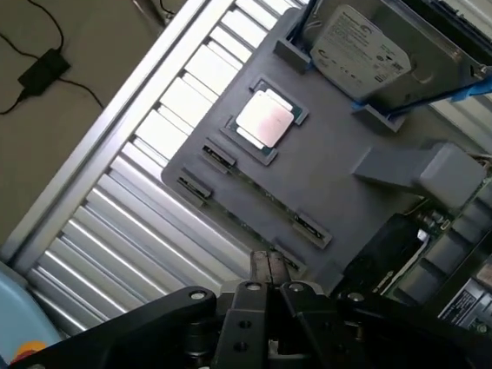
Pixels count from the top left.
will need to grip the processor chip at (266, 117), how wide is it
(Unit: mm) Answer: ~41 millimeters
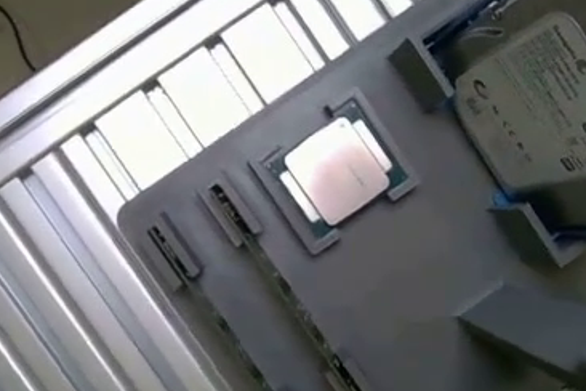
will need to grip the square silver processor, how wide is it
(Unit: mm) Answer: ~49 millimeters
